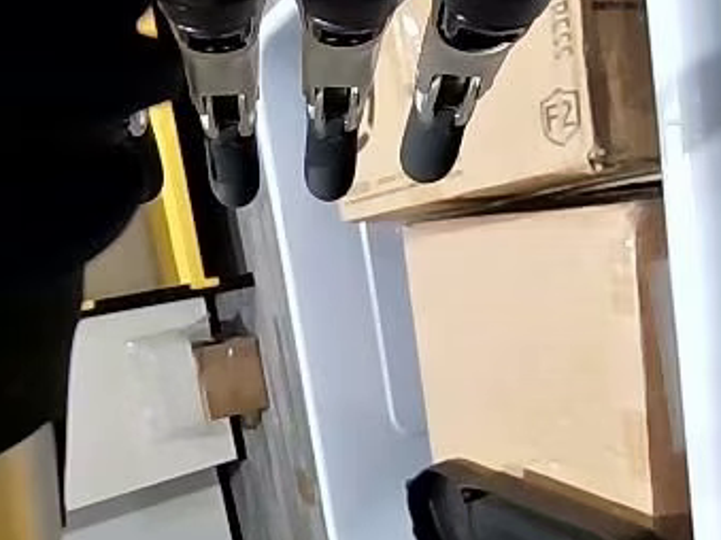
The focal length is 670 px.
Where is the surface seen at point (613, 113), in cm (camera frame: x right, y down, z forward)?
(10.4, -6.5, 29.4)

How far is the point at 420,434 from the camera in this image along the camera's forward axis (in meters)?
0.547

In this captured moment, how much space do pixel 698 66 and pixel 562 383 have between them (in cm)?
19.2

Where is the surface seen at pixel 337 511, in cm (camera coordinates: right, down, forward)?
(-2.0, 19.5, 53.6)

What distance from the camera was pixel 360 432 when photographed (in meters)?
0.535

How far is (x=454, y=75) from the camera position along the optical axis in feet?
0.427

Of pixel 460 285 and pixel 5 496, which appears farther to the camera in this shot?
pixel 460 285

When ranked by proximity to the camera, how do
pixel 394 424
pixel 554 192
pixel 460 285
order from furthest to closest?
pixel 394 424 > pixel 460 285 > pixel 554 192

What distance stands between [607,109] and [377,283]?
262 mm

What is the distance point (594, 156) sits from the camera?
294 mm

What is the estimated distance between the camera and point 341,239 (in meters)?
0.515

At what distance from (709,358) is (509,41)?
6.10 inches

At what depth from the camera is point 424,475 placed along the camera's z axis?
1.561ft

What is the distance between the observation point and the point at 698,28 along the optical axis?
219mm

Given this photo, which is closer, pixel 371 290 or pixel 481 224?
pixel 481 224

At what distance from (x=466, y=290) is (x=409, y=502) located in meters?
0.183

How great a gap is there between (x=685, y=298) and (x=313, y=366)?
1.084 feet

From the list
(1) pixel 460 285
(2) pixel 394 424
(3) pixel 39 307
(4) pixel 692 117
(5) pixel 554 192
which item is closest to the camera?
(3) pixel 39 307

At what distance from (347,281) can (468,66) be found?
39.8 cm

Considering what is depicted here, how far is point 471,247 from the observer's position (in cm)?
41.3

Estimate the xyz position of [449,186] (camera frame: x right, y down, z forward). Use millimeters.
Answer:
(49, -47, 384)

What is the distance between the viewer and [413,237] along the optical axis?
0.467 meters

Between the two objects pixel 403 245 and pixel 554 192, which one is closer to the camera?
pixel 554 192
